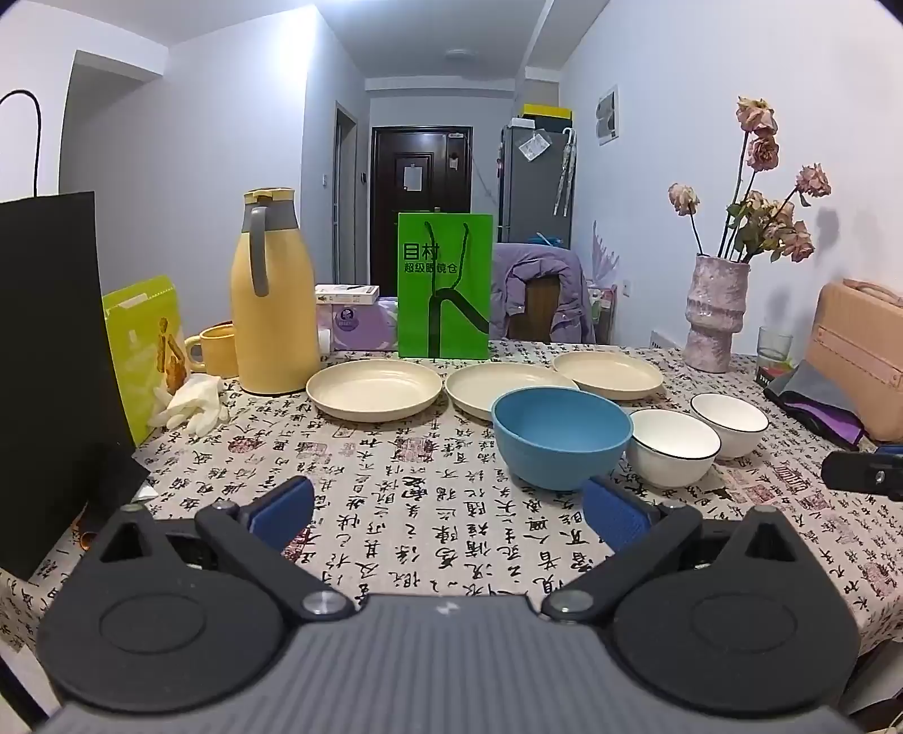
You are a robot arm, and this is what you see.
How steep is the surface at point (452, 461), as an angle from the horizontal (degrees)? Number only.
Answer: 0
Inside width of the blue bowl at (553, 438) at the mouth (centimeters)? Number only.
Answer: 14.5
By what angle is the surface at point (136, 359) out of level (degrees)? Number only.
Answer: 87
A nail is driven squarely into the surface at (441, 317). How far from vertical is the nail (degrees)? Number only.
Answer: 88
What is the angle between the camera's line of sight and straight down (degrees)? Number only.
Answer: 70
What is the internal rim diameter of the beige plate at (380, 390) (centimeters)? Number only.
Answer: 18.8
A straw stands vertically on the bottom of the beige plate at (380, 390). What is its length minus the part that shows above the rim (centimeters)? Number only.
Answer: 2.5
